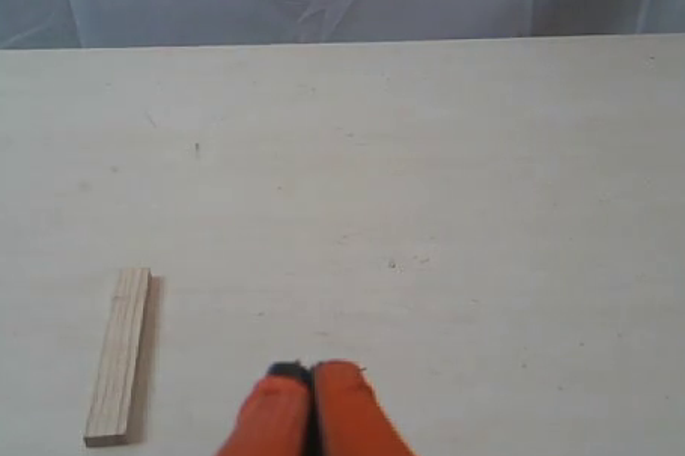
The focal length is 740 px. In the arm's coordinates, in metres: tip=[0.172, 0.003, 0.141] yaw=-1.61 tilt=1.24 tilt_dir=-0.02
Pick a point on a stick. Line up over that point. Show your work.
Stick: pixel (119, 354)
Spot straight below the gripper: below the picture
Error right in the picture ≈ -0.100 m
Error up in the picture ≈ 0.161 m
Picture right, in the arm's axes = (cos(yaw), sin(yaw)) = (cos(-1.61), sin(-1.61)) = (-0.039, -0.999)
Picture up, in the arm's axes = (-sin(yaw), cos(yaw)) = (0.999, -0.039)
Move = error right × picture right + error up × picture up = -0.100 × (-0.039, -0.999) + 0.161 × (0.999, -0.039) = (0.165, 0.094) m
Goal = tip + move = (0.172, 0.003) + (0.165, 0.094) = (0.337, 0.097) m
Length of the move = √(0.165² + 0.094²) = 0.190 m
Lined up before the move (within 0.02 m)? 0.190 ≥ 0.02, so no
